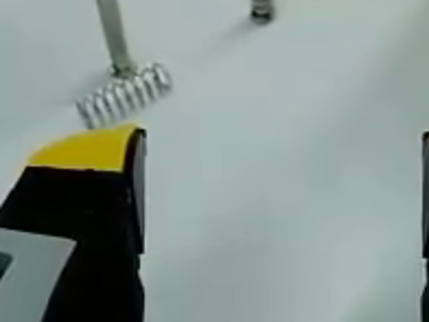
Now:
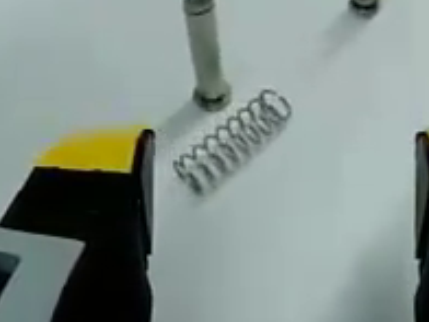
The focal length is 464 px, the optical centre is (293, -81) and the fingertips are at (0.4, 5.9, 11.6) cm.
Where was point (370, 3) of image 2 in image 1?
[265, 12]
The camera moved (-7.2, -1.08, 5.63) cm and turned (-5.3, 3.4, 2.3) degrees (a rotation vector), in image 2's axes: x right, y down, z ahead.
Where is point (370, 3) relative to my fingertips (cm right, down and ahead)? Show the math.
In image 1: (265, 12)
Lens distortion: small
With the camera's turn undone = (265, 12) rotated by (5.3, -3.4, -2.3) degrees = (241, -30)
Disparity in x = 241 − 370 = -129 px
Pixels from centre = 241 − 293 = -52 px
Depth = (focal length × move right − pixels from centre × move ahead) ÷ disparity = (464 × (-7.2) − (-52) × 5.63) ÷ (-129) = (-3340.8 − (-292.76)) ÷ (-129) = -3048.04 ÷ (-129) = 23.6 cm
Right of the camera ≈ 4.0 cm
Down from the camera ≈ 4.4 cm
From the fingertips = (right, down, depth) − fingertips = (4.0, 4.4, 23.6) − (0.4, 5.9, 11.6) = (3.6, -1.5, 12.0) cm
Between the fingers? no
